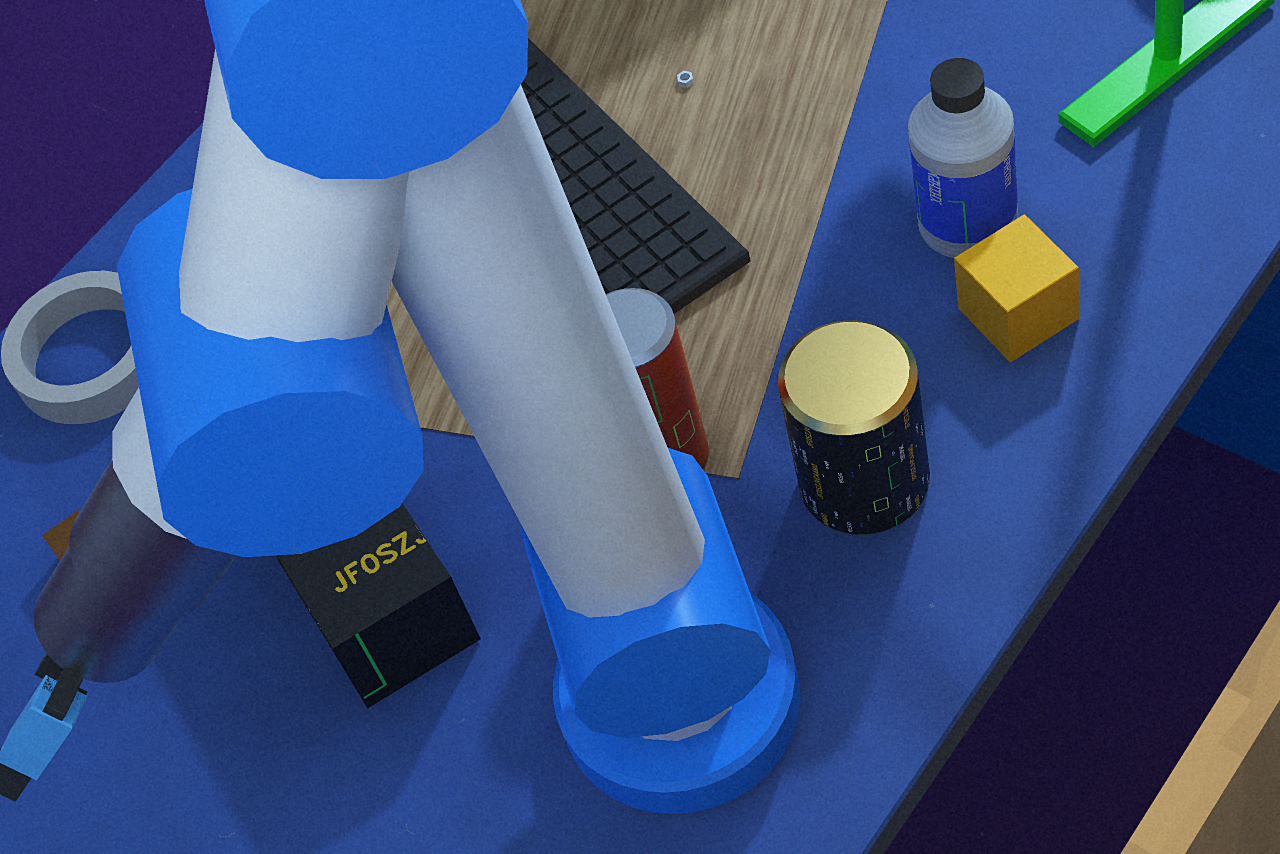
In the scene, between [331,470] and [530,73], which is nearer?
[331,470]

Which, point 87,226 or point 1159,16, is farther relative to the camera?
point 87,226

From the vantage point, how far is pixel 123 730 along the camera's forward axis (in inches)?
50.09

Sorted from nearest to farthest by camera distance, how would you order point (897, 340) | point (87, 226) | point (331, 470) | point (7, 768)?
point (331, 470)
point (7, 768)
point (897, 340)
point (87, 226)

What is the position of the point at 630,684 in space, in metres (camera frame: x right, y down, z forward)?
(-0.005, 0.123, 1.078)

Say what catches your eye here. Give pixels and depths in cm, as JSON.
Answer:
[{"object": "can", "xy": [855, 426], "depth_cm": 117.1}]

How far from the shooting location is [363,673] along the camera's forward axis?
122.5cm

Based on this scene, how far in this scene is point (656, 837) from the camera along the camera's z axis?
3.875 ft

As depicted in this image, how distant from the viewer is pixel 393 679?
48.99 inches

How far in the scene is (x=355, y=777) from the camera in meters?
1.23

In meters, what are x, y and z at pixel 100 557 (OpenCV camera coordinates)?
(-0.220, 0.053, 0.917)

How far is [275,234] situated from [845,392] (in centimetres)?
47.2

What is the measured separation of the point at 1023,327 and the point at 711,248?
0.20m

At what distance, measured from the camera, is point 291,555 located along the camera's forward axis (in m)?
1.23

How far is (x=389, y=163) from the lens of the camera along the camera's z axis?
756 millimetres

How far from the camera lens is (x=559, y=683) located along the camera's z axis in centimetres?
120.2

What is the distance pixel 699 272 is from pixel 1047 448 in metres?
0.24

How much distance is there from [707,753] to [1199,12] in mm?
588
